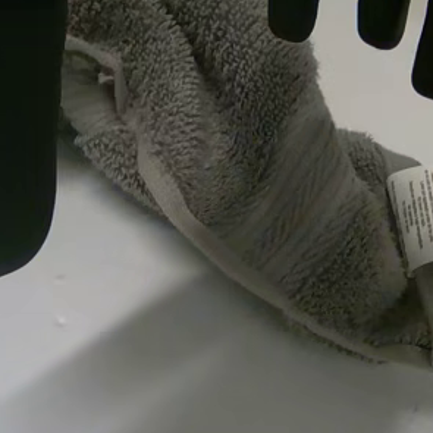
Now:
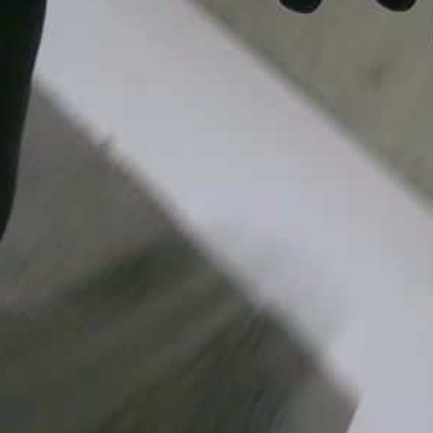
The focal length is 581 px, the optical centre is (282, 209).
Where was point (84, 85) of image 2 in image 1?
[389, 112]
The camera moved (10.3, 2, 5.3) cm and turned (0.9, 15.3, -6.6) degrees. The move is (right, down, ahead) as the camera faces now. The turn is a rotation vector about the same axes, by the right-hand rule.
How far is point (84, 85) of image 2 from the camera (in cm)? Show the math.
Match in image 1: (389, 112)
Lens distortion: small
Corrected for the turn = (389, 112) rotated by (-0.9, -15.3, 6.6) degrees = (243, 127)
Parallax in x = 243 - 84 = 159 px
Pixels from centre = 243 - 282 = -39 px
Depth = (focal length × move right - pixels from centre × move ahead) / parallax = (581 × 10.3 - (-39) × 5.3) / 159 = (5984.3 - (-206.7)) / 159 = 6191 / 159 = 38.9 cm
